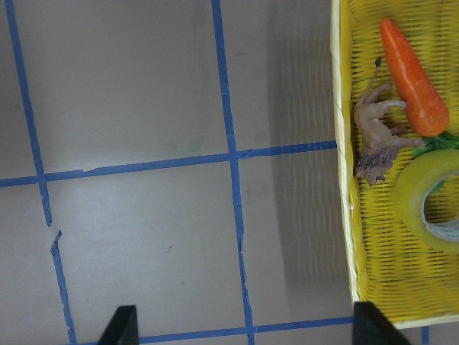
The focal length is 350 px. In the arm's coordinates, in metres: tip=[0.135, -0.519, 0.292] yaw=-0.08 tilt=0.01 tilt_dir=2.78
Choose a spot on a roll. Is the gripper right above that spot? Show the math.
Roll: pixel (432, 167)
Where the gripper would land: (229, 203)
Gap right in the image: about 0.219 m
Gap up in the image: about 0.046 m
Image right, in the arm's axes = (cos(yaw), sin(yaw)) = (cos(-0.08), sin(-0.08)) = (0.997, -0.080)
Image up, in the arm's axes = (-sin(yaw), cos(yaw)) = (0.080, 0.997)
Move = gap right * image right + gap up * image up = 0.219 * (0.997, -0.080) + 0.046 * (0.080, 0.997) = (0.222, 0.028) m
Target = tip + move = (0.135, -0.519) + (0.222, 0.028) = (0.357, -0.491) m
Length of the move = sqrt(0.222^2 + 0.028^2) = 0.224 m
Lined up (within 0.02 m)? 0.224 >= 0.02, so no
